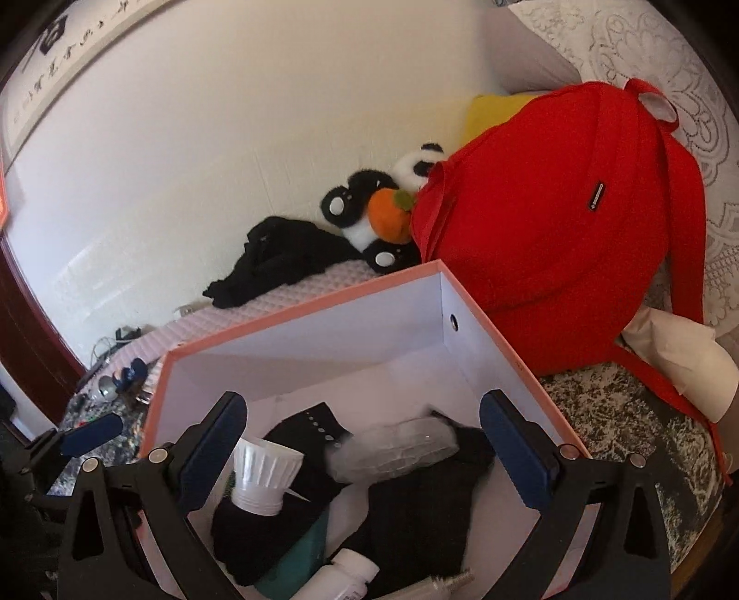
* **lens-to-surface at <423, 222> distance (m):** 0.36
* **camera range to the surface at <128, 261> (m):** 0.60
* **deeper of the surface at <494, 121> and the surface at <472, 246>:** surface at <494, 121>
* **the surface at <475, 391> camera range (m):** 0.29
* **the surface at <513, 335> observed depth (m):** 0.30
